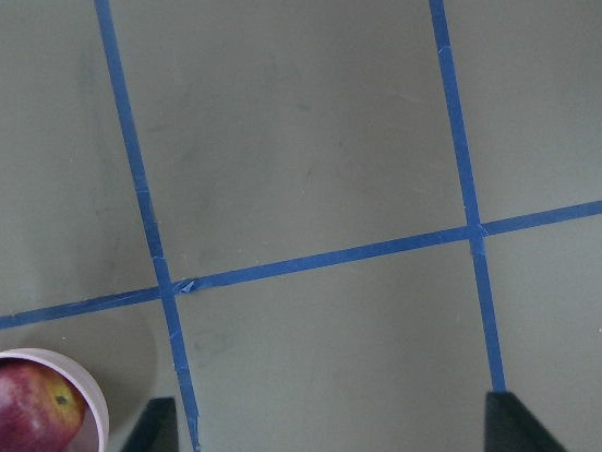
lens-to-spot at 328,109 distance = 14 in
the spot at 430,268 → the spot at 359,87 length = 6 in
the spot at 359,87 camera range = 14 in
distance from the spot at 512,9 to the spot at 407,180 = 6 in
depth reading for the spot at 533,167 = 15 in
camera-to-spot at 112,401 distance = 15 in
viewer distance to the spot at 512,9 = 14 in
